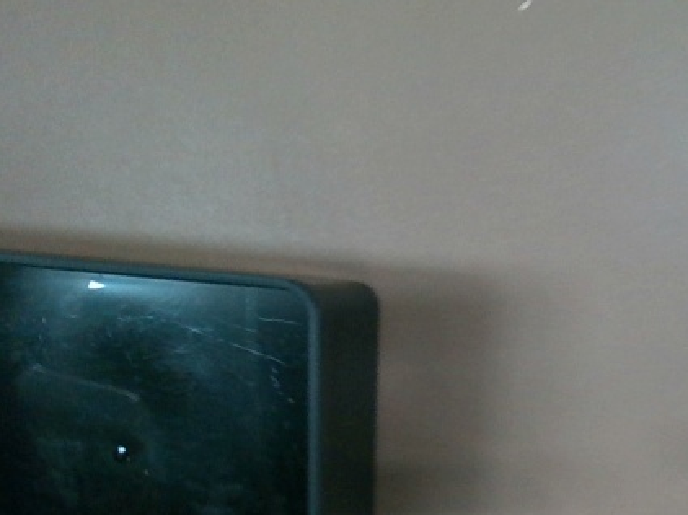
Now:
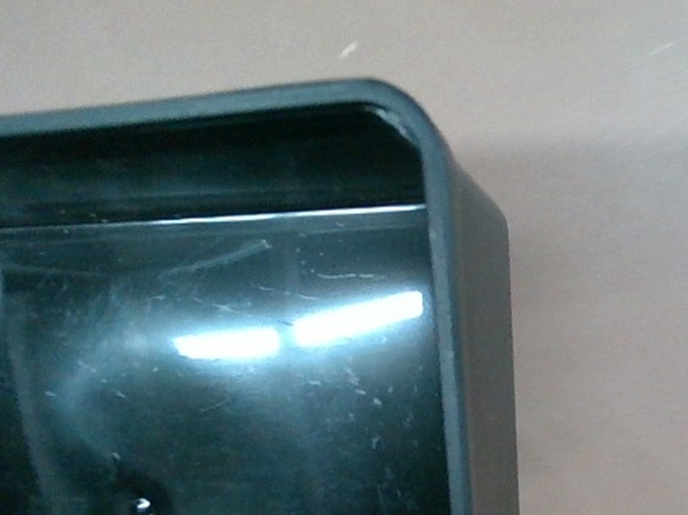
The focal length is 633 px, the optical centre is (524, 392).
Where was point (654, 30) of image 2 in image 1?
out of view
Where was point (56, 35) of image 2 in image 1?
out of view
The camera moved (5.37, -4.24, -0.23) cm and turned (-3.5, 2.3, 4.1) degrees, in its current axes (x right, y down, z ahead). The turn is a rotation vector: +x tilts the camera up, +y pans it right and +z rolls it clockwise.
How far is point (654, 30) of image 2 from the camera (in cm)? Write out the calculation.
Same point in image 1: out of view, so can't triangulate
Depth by eye ≈ 27.2 cm
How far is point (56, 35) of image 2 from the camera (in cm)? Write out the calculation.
Same point in image 1: out of view, so can't triangulate
Depth by eye ≈ 28.4 cm
